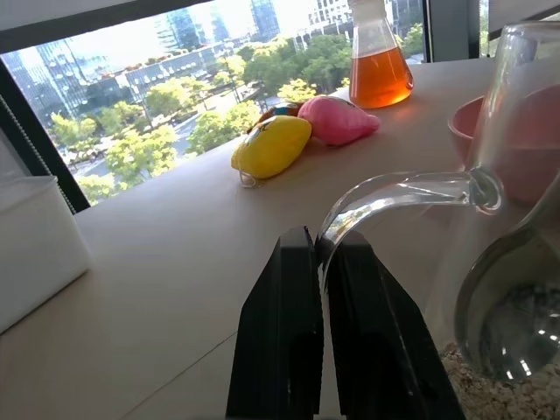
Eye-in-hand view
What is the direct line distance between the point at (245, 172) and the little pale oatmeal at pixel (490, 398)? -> 35.0 cm
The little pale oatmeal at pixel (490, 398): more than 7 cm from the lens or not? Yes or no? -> yes
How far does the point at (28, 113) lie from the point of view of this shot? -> 61.2 cm
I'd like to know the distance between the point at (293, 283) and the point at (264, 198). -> 33.0 cm
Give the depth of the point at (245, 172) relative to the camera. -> 43.7 cm
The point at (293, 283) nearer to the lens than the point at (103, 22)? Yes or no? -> yes
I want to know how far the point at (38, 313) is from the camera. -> 33.1 cm
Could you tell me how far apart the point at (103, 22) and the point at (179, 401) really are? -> 67.8 cm
